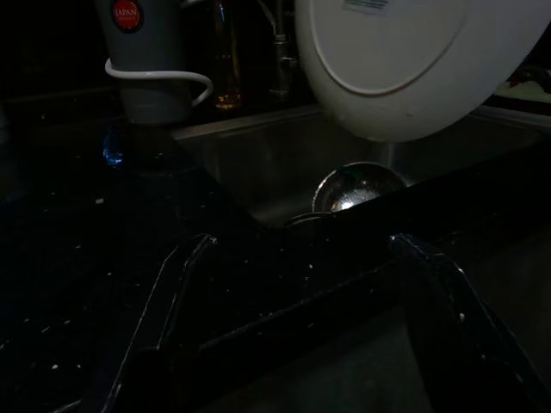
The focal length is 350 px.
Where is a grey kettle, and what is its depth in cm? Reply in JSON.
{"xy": [147, 60], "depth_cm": 50.8}
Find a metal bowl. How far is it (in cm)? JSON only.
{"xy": [355, 188], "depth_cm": 62.2}
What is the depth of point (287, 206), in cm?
69.3
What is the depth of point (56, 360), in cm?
15.6
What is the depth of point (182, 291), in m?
0.076
